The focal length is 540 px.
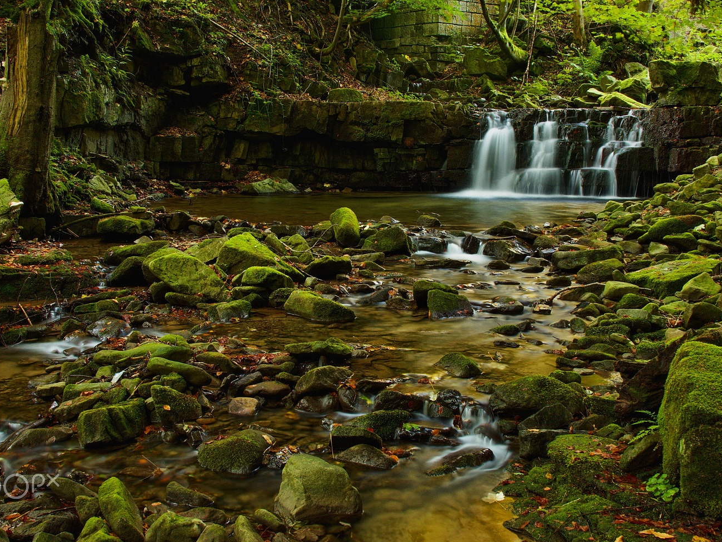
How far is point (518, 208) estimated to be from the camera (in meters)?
15.4

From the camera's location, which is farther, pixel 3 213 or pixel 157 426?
pixel 3 213

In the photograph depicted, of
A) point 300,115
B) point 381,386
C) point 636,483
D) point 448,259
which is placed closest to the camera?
point 636,483

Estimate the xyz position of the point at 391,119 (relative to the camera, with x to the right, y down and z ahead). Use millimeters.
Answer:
(1088, -5392, 19034)

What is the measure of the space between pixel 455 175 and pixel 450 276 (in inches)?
483

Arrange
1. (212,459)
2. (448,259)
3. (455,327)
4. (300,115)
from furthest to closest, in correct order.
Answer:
1. (300,115)
2. (448,259)
3. (455,327)
4. (212,459)

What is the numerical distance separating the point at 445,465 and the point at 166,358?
94.2 inches

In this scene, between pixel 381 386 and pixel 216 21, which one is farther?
pixel 216 21

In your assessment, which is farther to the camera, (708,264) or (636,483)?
(708,264)

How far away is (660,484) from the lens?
258cm

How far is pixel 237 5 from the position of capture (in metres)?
21.9

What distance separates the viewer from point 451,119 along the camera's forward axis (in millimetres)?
19128

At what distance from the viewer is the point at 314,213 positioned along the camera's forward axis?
14131mm

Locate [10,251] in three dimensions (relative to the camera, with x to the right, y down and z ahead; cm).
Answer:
(-462, -26, 708)

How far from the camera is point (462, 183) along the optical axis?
19934 millimetres

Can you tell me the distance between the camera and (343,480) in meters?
2.91

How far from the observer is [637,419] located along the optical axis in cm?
323

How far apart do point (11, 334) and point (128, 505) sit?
11.3ft

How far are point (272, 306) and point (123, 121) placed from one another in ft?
40.3

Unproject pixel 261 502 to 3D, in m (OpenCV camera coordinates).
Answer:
(-0.54, 1.26, 2.95)

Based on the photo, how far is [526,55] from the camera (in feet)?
83.3

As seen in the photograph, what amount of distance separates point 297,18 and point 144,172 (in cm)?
1098

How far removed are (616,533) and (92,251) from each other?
8.32m
